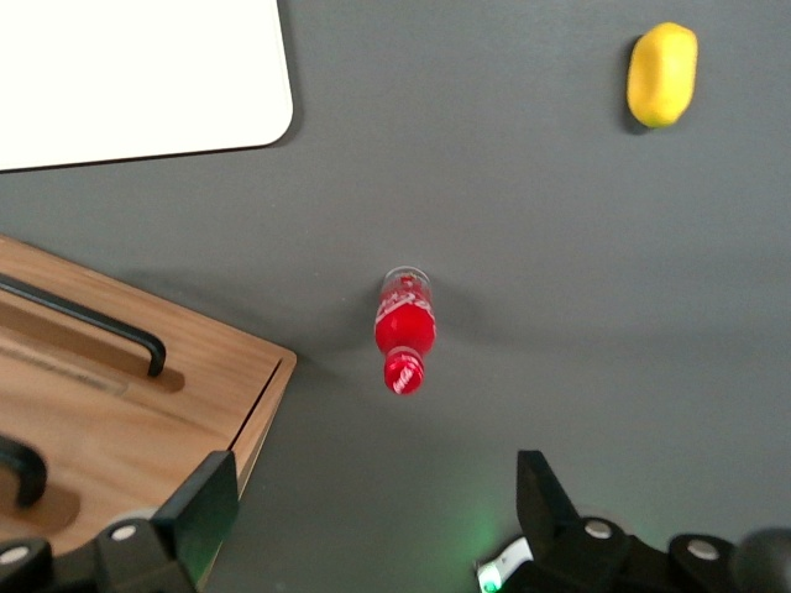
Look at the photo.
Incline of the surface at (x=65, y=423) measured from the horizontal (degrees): 88
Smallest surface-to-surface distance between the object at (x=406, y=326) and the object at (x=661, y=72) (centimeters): 24
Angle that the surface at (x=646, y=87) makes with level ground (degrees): 72
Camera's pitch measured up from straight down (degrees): 20
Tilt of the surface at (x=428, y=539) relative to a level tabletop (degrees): 0
